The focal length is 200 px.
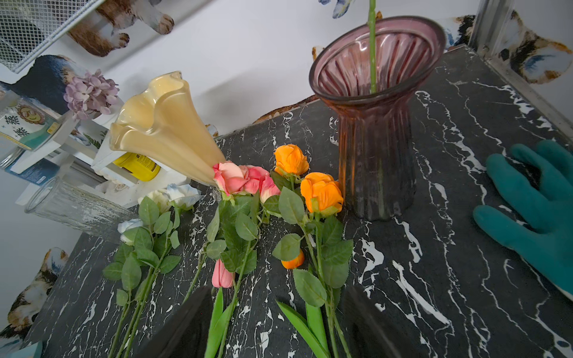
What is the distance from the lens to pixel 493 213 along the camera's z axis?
23.0 centimetres

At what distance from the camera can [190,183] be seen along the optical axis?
1.791 ft

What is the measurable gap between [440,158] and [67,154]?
895 millimetres

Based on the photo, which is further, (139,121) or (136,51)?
(136,51)

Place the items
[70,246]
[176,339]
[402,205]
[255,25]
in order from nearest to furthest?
[176,339]
[402,205]
[255,25]
[70,246]

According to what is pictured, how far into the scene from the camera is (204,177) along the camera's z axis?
15.33 inches

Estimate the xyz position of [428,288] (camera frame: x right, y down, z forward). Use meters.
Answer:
(0.179, 0.119, 0.237)

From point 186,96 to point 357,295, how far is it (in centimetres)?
30.7

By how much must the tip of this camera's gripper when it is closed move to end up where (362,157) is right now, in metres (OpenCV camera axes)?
(0.084, -0.075, 0.117)

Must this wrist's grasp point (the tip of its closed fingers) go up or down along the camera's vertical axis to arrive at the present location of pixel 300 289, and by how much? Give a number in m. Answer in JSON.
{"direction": "down", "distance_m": 0.077}

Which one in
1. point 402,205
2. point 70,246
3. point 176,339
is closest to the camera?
point 176,339

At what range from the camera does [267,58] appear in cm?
46.1

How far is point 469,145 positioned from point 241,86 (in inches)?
18.57

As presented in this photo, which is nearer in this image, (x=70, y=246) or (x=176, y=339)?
(x=176, y=339)

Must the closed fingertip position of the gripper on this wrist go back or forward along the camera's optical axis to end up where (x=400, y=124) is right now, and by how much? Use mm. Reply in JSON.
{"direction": "forward", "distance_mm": 89}

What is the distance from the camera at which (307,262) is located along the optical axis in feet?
1.028

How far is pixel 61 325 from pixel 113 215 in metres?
0.271

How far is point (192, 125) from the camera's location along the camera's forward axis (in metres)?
0.316

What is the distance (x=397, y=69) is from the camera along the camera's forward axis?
181 millimetres

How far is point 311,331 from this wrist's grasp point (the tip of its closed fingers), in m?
0.213

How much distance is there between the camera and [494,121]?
301mm

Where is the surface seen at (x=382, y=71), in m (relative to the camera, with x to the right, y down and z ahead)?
(0.100, -0.097, 0.190)

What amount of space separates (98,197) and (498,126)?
77.2 cm

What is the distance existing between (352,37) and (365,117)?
0.255 ft

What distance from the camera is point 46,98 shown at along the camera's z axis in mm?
553

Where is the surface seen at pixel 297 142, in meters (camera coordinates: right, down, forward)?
(0.043, -0.082, 0.455)
